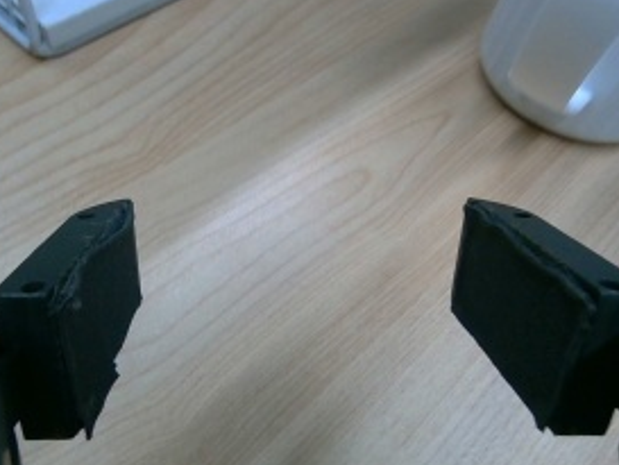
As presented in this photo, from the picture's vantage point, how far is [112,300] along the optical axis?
84 millimetres

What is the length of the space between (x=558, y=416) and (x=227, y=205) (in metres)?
0.113

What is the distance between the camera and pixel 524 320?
3.33 inches

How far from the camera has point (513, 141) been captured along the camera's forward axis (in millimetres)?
200

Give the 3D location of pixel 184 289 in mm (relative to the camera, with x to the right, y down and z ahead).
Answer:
(-37, 17, 144)

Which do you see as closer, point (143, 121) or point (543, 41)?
point (543, 41)

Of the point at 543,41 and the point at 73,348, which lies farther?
the point at 543,41

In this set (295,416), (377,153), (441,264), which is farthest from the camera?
(377,153)

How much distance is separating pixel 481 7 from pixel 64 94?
0.196 metres

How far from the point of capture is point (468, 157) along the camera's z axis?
0.192m

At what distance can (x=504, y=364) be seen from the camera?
0.295ft

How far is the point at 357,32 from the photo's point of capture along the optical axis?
0.223 m

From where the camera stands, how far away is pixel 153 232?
0.153 meters

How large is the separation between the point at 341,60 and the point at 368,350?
12.7 centimetres

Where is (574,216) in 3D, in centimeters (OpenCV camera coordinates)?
(9.4, -0.5, 18.3)

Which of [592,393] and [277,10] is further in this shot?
[277,10]

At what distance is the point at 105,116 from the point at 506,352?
0.501ft

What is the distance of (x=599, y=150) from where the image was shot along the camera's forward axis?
20.4 centimetres

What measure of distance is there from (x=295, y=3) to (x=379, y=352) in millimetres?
166

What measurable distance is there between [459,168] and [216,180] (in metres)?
0.089

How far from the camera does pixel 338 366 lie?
0.140 metres

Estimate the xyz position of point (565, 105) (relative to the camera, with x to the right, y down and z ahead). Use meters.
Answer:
(0.078, -0.039, 0.158)

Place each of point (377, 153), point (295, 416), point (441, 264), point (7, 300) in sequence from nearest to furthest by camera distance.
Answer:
point (7, 300) → point (295, 416) → point (441, 264) → point (377, 153)
